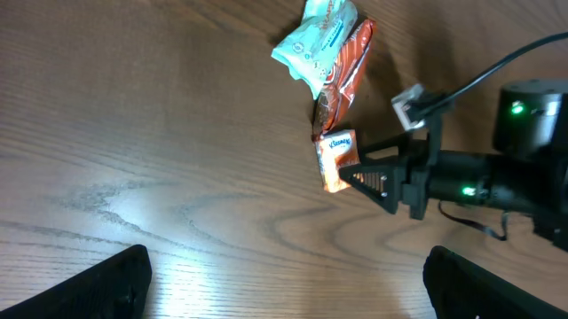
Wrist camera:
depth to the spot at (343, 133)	370 mm.
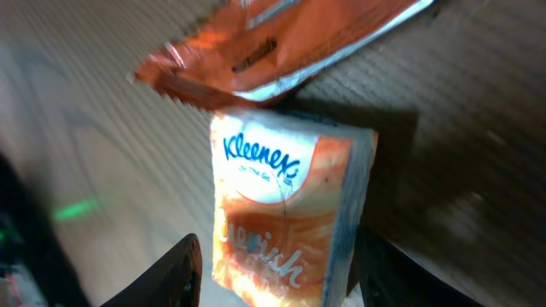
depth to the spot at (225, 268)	99 mm.
